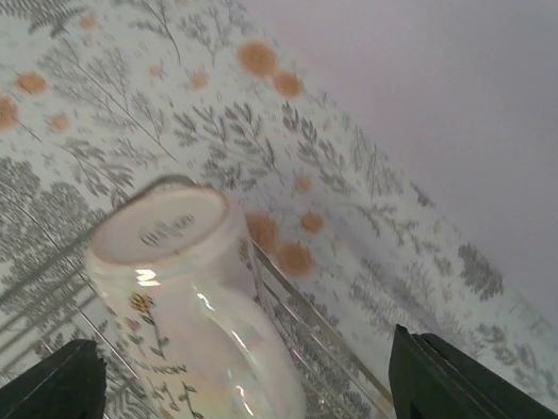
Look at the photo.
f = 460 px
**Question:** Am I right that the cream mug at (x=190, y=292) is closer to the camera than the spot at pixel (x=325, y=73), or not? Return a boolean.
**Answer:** true

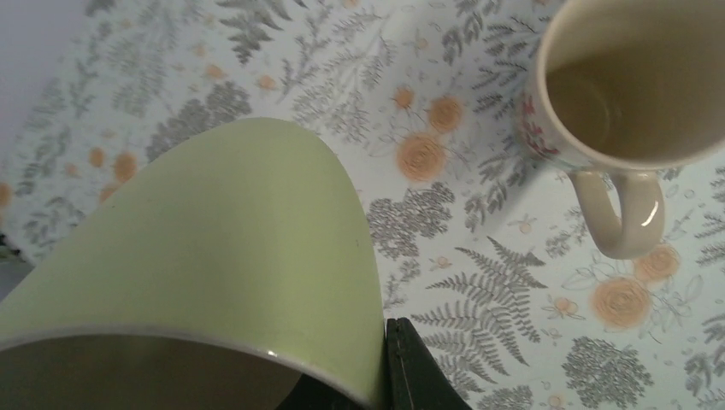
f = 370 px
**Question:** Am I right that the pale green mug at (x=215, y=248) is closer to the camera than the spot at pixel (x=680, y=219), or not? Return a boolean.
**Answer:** true

